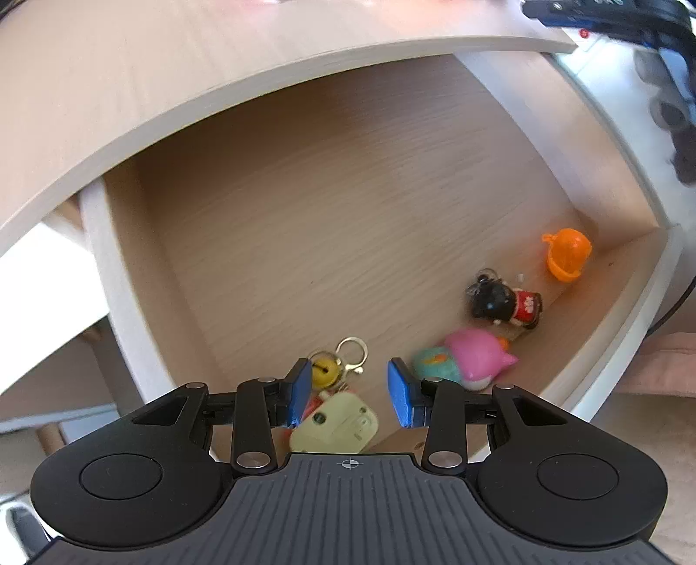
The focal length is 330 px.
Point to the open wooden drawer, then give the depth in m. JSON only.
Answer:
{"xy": [131, 313], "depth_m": 0.127}

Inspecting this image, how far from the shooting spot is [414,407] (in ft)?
0.325

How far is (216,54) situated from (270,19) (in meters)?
0.046

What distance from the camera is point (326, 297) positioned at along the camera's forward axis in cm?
23.7

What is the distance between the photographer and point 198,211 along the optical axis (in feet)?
0.758

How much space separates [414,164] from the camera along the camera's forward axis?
10.96 inches

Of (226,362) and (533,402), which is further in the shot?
(226,362)

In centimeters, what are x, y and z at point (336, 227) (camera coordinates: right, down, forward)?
(-0.9, -5.0, 25.1)

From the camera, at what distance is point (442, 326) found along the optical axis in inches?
9.77

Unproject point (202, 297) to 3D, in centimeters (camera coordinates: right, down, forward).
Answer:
(-10.6, 0.4, 22.1)

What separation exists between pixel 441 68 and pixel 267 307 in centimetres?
33.3

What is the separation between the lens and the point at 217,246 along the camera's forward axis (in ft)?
0.752

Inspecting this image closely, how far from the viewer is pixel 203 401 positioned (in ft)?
0.274

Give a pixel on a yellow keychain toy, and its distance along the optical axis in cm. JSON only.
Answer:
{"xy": [335, 422], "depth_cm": 19.8}

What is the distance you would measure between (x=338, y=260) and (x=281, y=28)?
16.8 cm

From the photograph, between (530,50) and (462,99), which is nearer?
(530,50)

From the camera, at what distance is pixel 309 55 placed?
0.140 metres

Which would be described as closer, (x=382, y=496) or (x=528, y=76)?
(x=382, y=496)

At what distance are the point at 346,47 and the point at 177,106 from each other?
0.096 m
